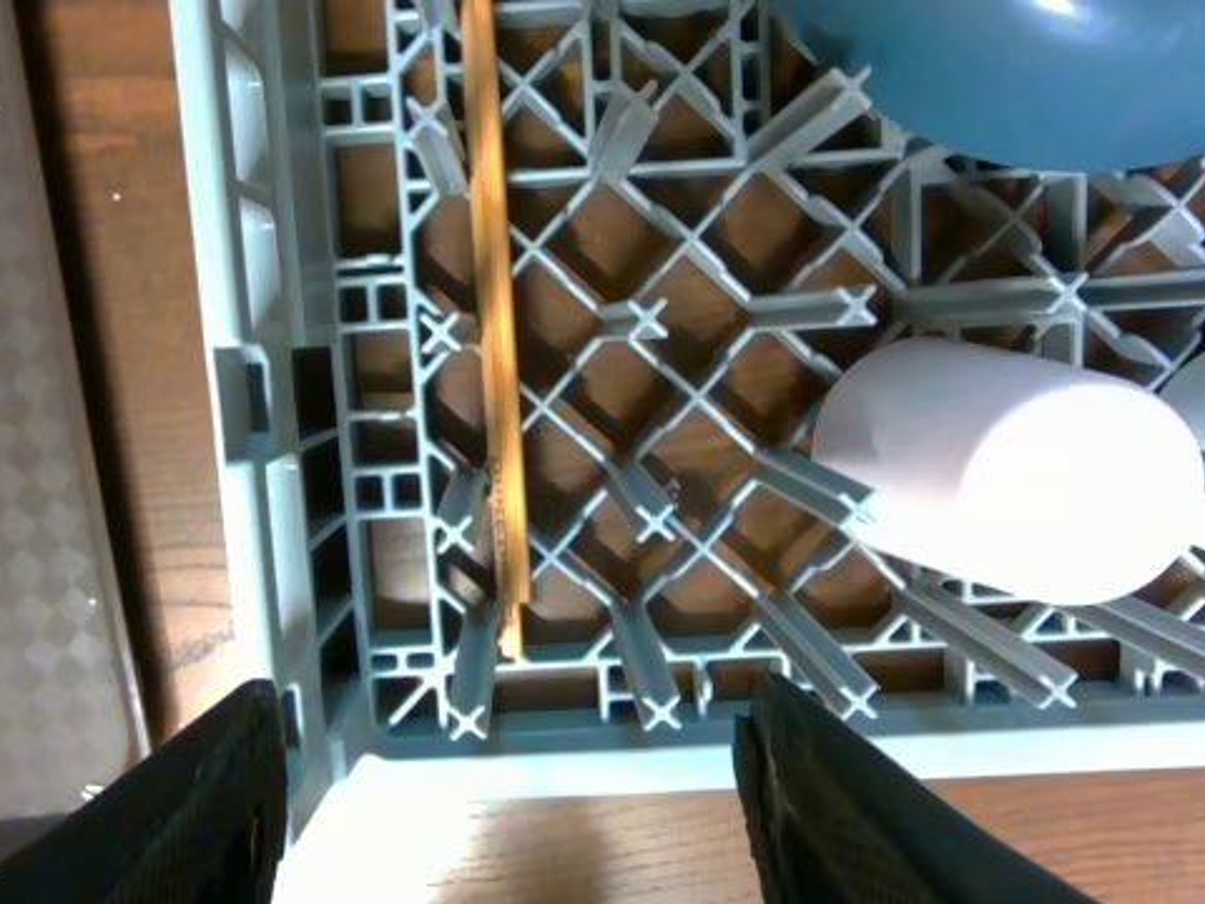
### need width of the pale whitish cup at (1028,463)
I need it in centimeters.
Probably around 6.0 cm.

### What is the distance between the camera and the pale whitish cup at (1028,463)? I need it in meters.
The depth is 0.194 m.

